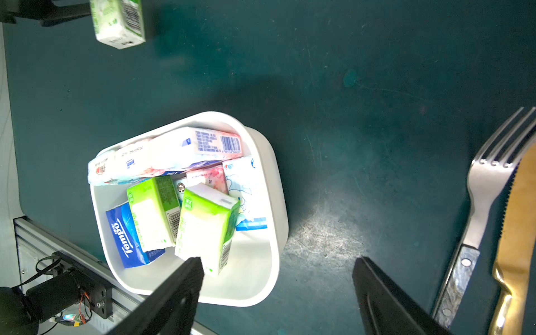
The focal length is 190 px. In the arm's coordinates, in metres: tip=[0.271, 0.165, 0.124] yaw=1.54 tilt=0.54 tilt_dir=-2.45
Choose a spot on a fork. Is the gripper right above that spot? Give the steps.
Fork: pixel (487, 186)
Going straight down, the gripper lands at: (315, 208)
Gap right in the image: about 0.136 m
Gap up in the image: about 0.033 m
Image right, in the arm's axes = (cos(yaw), sin(yaw)) = (cos(1.54), sin(1.54)) = (0.031, 1.000)
Image up, in the arm's axes = (-sin(yaw), cos(yaw)) = (-1.000, 0.031)
Move = gap right * image right + gap up * image up = 0.136 * (0.031, 1.000) + 0.033 * (-1.000, 0.031) = (-0.029, 0.137) m
Goal = tip + move = (0.271, 0.165) + (-0.029, 0.137) = (0.242, 0.302) m
Length of the move = sqrt((-0.029)^2 + 0.137^2) = 0.140 m
Lined up (within 0.02 m)? 0.140 >= 0.02, so no
